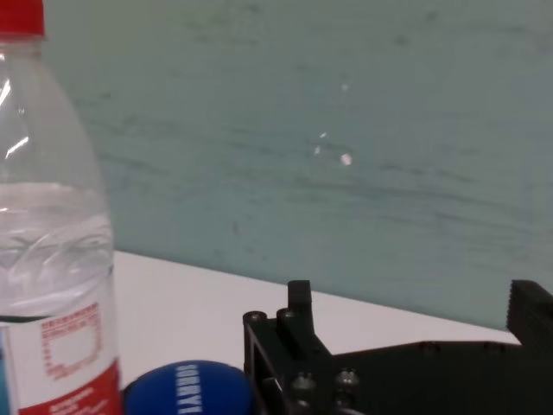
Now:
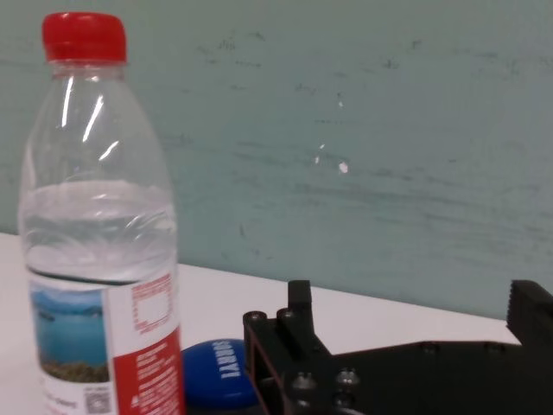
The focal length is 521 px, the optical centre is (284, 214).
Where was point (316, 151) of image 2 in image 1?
[317, 141]
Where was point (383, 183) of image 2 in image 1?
[390, 178]
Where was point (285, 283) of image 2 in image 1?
[284, 285]
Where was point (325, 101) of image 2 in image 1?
[325, 84]
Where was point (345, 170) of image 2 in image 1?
[348, 162]
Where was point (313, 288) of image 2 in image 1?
[312, 291]
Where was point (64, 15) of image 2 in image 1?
out of view
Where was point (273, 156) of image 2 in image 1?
[269, 146]
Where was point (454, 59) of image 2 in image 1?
[472, 35]
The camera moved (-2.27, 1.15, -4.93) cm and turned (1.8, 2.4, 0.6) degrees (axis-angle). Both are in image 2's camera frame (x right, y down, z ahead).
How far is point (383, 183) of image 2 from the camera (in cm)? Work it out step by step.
In image 1: (390, 178)
Lens distortion: small
Corrected for the turn = (390, 178) rotated by (-1.8, -2.4, -0.6) degrees = (367, 194)
Disparity in x = 367 - 383 = -16 px
Pixels from centre = 367 - 284 = 83 px
Depth = (focal length * move right - pixels from centre * move ahead) / disparity = (521 * (-2.27) - 83 * (-4.93)) / (-16) = (-1182.67 - (-409.19)) / (-16) = -773.48 / (-16) = 48.3 cm
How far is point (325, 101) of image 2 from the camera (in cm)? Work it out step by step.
In image 1: (325, 84)
Lens distortion: small
Corrected for the turn = (325, 84) rotated by (-1.8, -2.4, -0.6) degrees = (302, 101)
Disparity in x = 302 - 325 = -23 px
Pixels from centre = 302 - 284 = 18 px
Depth = (focal length * move right - pixels from centre * move ahead) / disparity = (521 * (-2.27) - 18 * (-4.93)) / (-23) = (-1182.67 - (-88.74)) / (-23) = -1093.93 / (-23) = 47.6 cm
